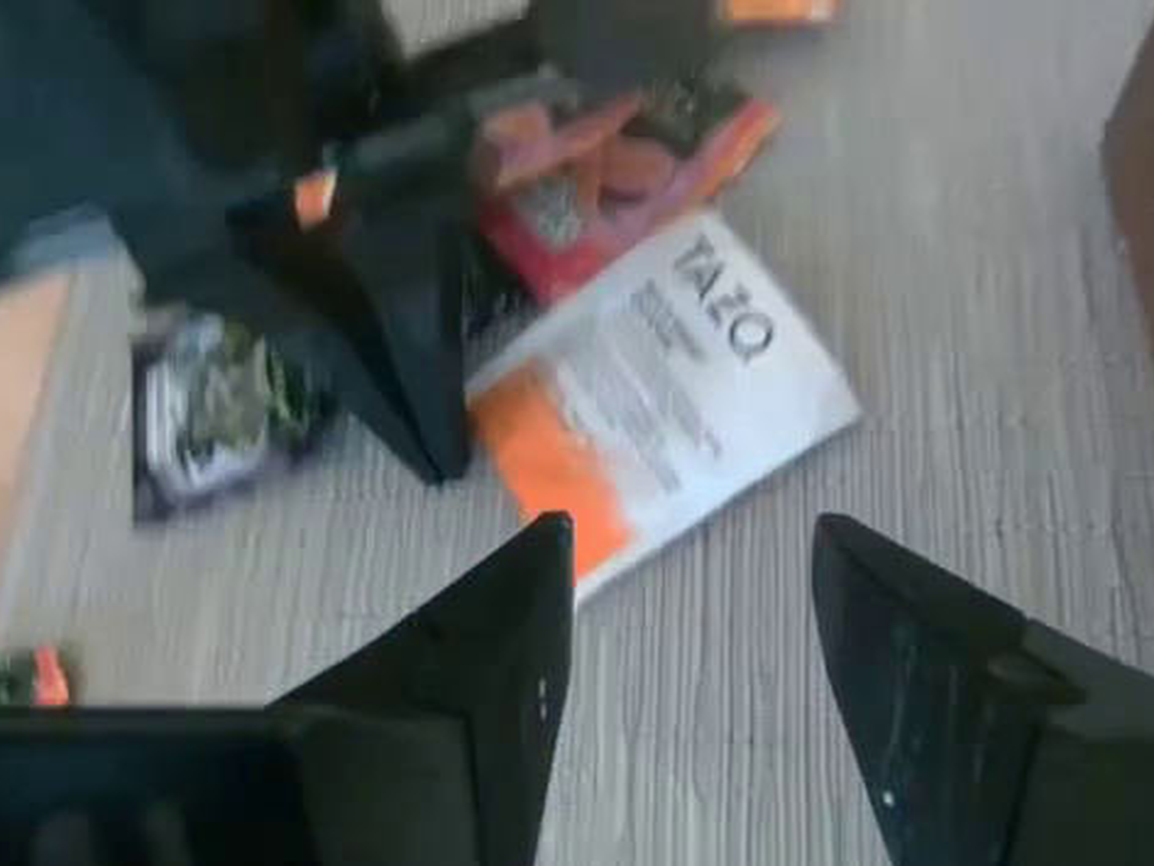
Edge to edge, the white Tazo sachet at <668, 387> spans 8.2 centimetres.
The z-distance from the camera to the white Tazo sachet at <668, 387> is 19.3 centimetres.
